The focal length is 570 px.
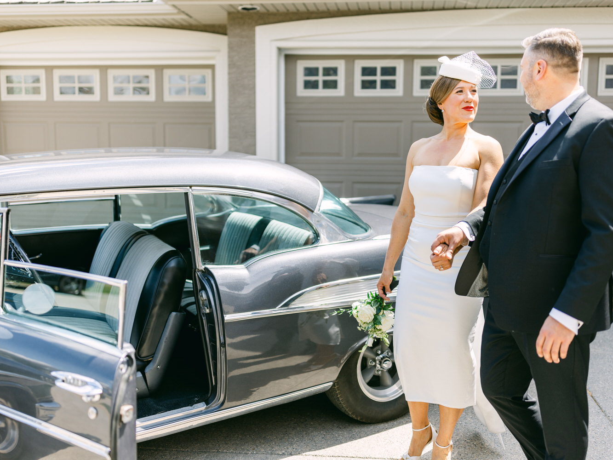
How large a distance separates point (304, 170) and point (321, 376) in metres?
3.91

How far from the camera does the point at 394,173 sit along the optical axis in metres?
6.49

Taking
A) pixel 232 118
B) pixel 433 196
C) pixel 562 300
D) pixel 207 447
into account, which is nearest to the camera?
pixel 562 300

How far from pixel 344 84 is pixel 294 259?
3.95 metres

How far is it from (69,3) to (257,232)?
4.69 metres

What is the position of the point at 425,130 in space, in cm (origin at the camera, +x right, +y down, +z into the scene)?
(136, -113, 643)

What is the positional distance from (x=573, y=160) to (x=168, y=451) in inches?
97.0

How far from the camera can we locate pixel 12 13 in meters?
6.39

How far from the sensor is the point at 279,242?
3.05 m

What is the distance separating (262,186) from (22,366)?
4.82ft

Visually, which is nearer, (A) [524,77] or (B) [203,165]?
(A) [524,77]

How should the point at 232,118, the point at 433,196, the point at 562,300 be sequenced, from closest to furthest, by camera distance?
the point at 562,300, the point at 433,196, the point at 232,118

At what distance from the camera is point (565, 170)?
6.17 ft

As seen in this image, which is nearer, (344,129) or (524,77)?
(524,77)

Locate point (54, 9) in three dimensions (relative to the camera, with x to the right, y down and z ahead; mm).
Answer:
(-2788, -2430, 6276)

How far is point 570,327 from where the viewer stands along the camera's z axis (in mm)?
1821

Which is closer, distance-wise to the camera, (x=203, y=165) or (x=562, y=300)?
(x=562, y=300)

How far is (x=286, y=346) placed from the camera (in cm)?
285

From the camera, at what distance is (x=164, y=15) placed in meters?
6.26

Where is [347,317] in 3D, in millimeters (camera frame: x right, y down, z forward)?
(224, 471, 3059)

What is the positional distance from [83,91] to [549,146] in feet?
21.2

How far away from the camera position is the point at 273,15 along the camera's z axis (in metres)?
6.20

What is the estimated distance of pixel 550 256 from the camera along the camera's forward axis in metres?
1.93
